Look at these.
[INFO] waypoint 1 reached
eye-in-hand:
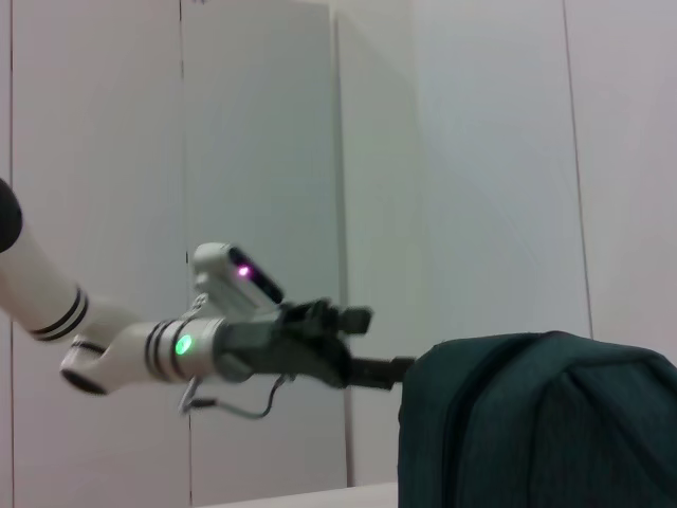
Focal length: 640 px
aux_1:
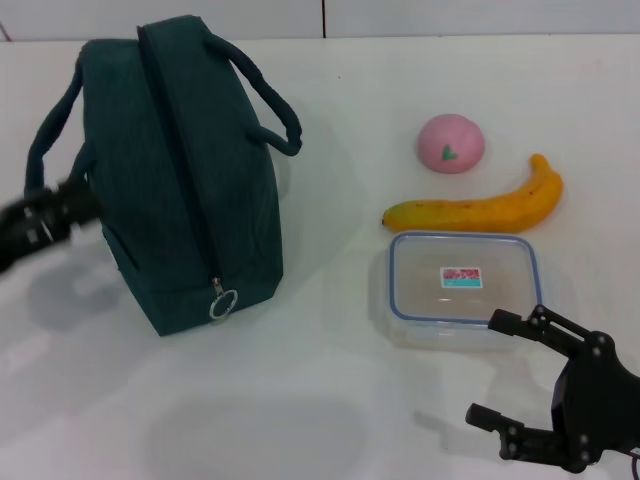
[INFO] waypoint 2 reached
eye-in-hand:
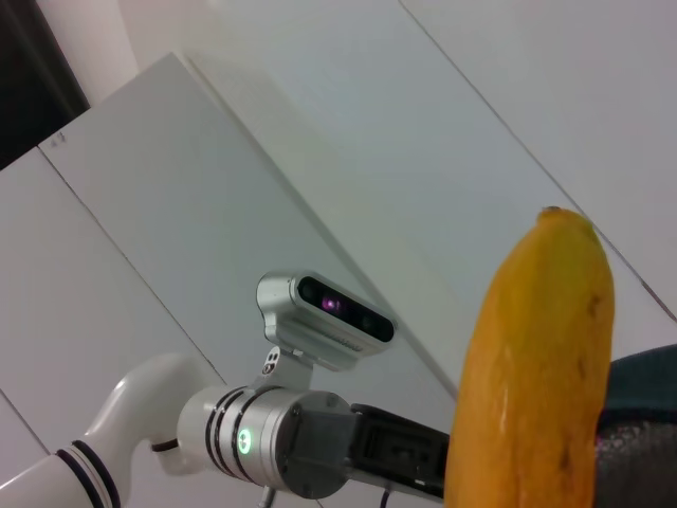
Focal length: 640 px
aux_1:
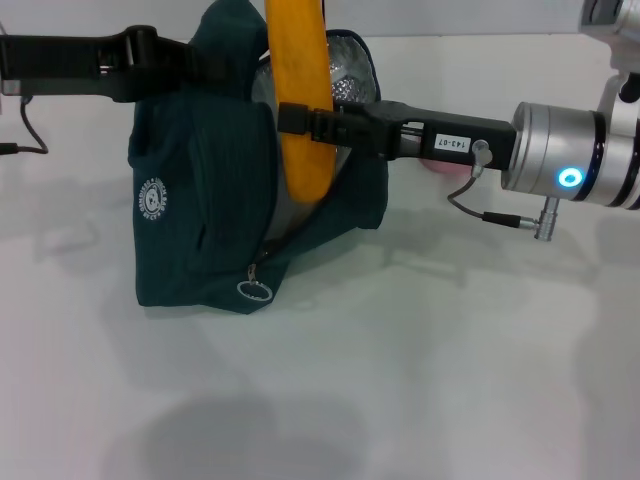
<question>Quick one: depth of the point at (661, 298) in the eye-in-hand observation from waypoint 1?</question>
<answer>~0.71m</answer>
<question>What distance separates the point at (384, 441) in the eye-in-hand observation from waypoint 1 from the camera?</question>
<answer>~1.38m</answer>
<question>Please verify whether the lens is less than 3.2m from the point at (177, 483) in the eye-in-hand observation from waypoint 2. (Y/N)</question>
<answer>Y</answer>
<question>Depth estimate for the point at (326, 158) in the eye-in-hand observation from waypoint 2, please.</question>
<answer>~1.09m</answer>
